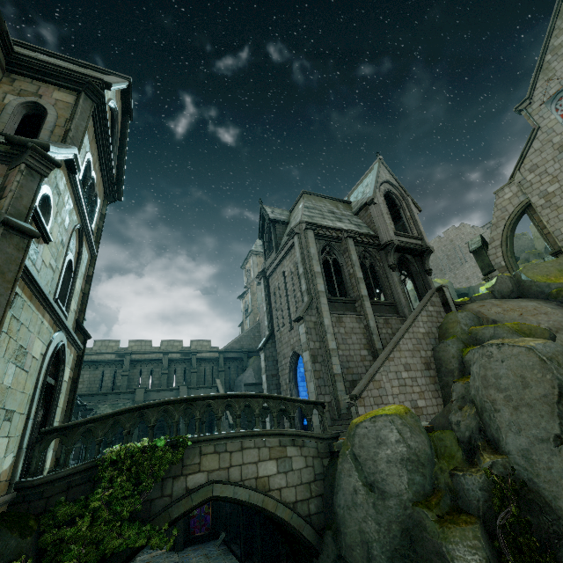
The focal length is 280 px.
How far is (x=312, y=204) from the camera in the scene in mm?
23172

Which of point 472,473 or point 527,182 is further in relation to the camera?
point 527,182

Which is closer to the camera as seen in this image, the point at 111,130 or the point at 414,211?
the point at 111,130

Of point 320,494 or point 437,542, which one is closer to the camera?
point 437,542

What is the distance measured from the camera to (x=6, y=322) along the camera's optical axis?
19.2 ft

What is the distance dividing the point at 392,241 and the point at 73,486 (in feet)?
67.7

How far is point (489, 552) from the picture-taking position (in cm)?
627

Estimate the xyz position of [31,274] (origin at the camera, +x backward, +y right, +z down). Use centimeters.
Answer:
(-644, -573, -17)

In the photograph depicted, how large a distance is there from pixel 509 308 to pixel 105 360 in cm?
3213

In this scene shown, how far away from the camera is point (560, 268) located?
55.6 feet

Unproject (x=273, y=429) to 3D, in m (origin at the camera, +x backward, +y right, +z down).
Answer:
(-9.59, -0.28, 5.05)

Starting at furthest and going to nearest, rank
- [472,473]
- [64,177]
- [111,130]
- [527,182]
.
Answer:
[527,182] → [111,130] → [64,177] → [472,473]

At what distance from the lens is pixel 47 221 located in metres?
7.95

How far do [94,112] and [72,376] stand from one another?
10680 millimetres

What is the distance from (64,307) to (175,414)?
5841 mm

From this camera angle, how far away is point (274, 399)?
1040 centimetres

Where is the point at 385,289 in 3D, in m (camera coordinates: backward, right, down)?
(-19.97, 7.39, 0.59)

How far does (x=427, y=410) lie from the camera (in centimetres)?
1331

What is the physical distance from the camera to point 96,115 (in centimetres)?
1153

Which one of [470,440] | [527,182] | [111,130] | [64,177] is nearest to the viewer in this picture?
[470,440]

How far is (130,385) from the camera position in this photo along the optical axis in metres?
27.0

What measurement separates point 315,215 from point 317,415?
13.6 m

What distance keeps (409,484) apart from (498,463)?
2.29 m
